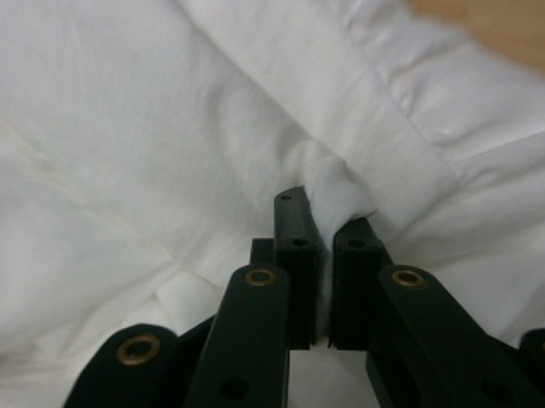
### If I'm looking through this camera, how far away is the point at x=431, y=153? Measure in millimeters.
Approx. 127 mm.

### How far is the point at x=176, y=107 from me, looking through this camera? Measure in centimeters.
Approx. 15.1 cm.

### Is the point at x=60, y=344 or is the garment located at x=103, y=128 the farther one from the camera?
The garment located at x=103, y=128.

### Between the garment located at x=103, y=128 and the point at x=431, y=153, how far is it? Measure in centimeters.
Approx. 13.3 cm.

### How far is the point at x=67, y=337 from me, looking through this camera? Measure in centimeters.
Approx. 12.5 cm.

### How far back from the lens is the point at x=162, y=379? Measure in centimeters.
Approx. 5.2 cm.

